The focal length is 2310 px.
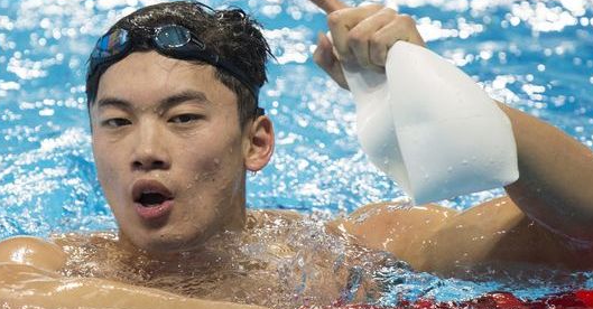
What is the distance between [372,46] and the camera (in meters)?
4.20

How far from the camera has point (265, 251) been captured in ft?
17.8

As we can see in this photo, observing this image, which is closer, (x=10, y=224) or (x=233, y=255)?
(x=233, y=255)

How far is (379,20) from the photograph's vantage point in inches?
167

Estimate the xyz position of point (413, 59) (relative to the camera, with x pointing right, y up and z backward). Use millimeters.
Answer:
(209, 170, -4138)

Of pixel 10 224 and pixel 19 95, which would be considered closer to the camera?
pixel 10 224

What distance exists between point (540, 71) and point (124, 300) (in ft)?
18.9

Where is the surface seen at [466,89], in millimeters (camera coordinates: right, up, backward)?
(308, 119, -4173)

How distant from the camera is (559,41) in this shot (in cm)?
1018

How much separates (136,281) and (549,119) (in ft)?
13.4

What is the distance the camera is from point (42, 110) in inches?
354

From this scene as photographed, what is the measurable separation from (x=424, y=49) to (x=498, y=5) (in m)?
6.73

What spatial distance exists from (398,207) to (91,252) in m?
1.10

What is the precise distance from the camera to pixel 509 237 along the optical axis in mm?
5187

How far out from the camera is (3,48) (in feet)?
32.6

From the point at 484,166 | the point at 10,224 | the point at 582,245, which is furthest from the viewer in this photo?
the point at 10,224

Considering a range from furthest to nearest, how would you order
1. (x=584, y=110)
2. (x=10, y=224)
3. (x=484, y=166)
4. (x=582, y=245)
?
(x=584, y=110)
(x=10, y=224)
(x=582, y=245)
(x=484, y=166)

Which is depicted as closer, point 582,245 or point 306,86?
point 582,245

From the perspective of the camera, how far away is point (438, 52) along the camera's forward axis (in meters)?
10.0

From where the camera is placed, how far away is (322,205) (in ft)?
25.8

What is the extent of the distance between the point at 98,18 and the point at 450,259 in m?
5.30

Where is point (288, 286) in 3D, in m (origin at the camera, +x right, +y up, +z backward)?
(-0.02, -0.30, -5.26)

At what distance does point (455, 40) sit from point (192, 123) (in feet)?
17.5
